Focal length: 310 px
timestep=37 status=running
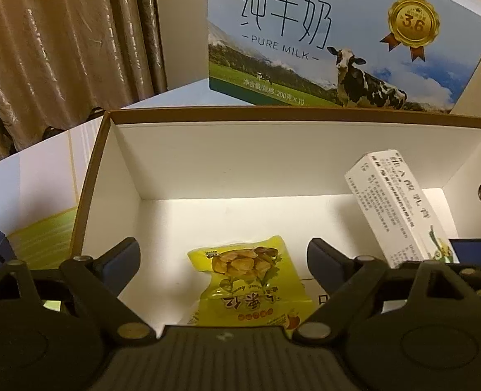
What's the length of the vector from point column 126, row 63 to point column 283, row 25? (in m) The vector from point column 126, row 63 to point column 283, row 25 has a length of 1.089 meters.
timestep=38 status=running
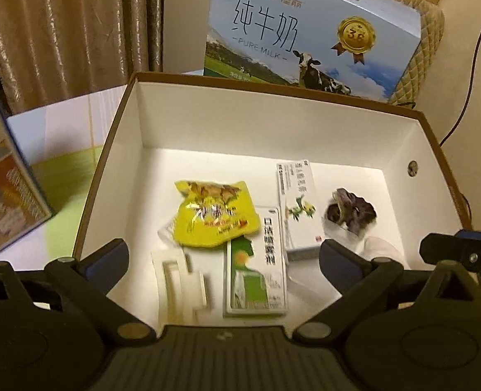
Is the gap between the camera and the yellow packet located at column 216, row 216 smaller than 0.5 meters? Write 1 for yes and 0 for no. 1
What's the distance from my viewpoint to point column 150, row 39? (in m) The distance from the camera to point column 150, row 39 is 1.186 meters.
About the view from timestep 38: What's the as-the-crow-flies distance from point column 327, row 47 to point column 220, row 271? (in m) The distance separating point column 327, row 47 and point column 220, row 271 is roughly 0.290 meters.
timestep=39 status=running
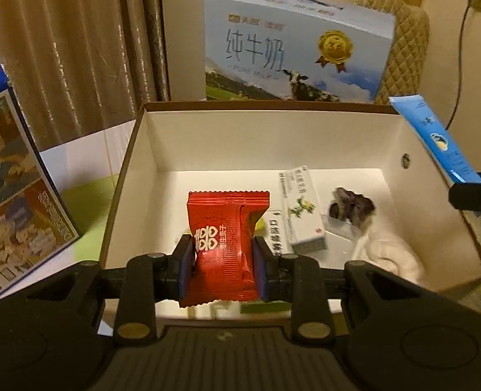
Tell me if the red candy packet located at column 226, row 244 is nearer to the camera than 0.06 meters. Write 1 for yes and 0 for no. 0
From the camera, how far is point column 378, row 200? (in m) The distance from the camera to point column 378, row 200 is 0.410 meters.
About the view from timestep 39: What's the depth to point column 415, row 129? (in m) The camera depth at point column 415, row 129 is 0.209 meters.
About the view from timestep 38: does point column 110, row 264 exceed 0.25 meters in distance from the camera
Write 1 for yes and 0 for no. 0
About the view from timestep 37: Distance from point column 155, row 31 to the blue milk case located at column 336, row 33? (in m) The Euclidean distance from the blue milk case located at column 336, row 33 to point column 155, row 31 measures 1.045 meters.
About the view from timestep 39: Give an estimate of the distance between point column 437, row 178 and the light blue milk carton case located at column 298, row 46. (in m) The Euclidean distance from point column 437, row 178 to the light blue milk carton case located at column 298, row 46 measures 0.248 meters.
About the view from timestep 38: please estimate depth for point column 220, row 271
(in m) The distance between the lens and point column 220, row 271 is 0.306 meters.
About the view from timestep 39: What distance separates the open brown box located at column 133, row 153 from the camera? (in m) The camera depth at the open brown box located at column 133, row 153 is 0.305 meters.
